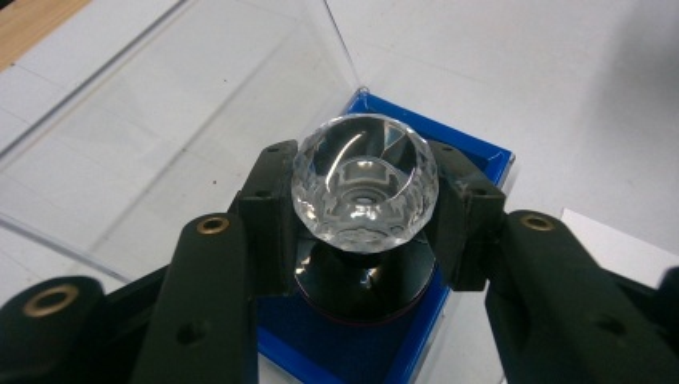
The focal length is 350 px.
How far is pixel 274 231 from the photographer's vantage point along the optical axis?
7.5 centimetres

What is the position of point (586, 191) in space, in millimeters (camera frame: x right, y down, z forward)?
(123, -1, 172)

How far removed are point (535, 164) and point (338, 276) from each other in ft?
0.439

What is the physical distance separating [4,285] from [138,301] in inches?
6.29

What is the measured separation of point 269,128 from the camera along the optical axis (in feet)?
0.655

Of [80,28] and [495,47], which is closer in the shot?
[495,47]

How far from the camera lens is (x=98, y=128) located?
0.206 metres

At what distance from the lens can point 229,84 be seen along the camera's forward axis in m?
0.217

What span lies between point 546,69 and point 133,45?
27.1 cm

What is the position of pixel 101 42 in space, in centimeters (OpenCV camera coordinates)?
(-16.7, -10.6, 24.2)

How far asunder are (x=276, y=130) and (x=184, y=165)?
0.054 m

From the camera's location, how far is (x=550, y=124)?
19.1 centimetres

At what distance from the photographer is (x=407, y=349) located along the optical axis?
13.0 cm

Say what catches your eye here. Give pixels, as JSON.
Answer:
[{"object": "stamp", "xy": [364, 192]}]

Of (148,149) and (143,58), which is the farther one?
(143,58)

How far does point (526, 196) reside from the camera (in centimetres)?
17.3

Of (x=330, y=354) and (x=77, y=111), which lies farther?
(x=77, y=111)

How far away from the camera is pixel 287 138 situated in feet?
0.643
